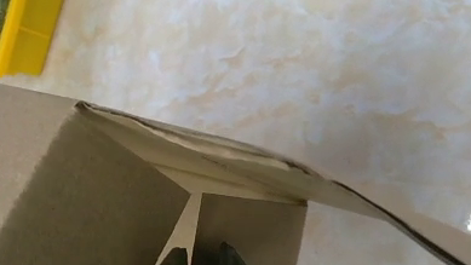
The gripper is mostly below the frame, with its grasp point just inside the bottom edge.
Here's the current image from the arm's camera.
The lateral shift required before the jaws line up with the box near (26, 207) is 1.3 inches left.
